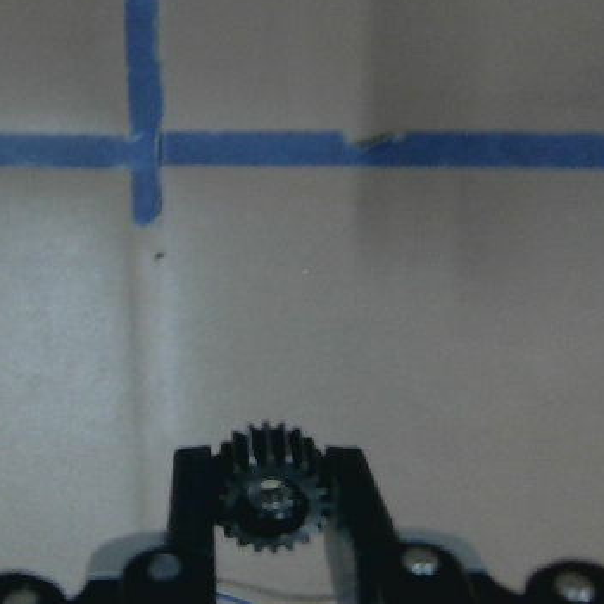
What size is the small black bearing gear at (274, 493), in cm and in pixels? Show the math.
Physical size ≈ 2.1 cm
Endpoints: (272, 426), (276, 549)
Apparent size = √((276 − 272)² + (549 − 426)²) = 123 px
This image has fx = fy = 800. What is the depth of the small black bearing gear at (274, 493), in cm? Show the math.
Depth = focal length × physical size / apparent size = 800 × 2.1 / 123 = 13.7 cm
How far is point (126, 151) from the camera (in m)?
0.228
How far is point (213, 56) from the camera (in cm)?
21.9
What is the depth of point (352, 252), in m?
0.227
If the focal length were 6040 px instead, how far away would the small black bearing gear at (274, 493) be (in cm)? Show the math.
Depth = focal length × physical size / apparent size = 6040 × 2.1 / 123 = 103.1 cm
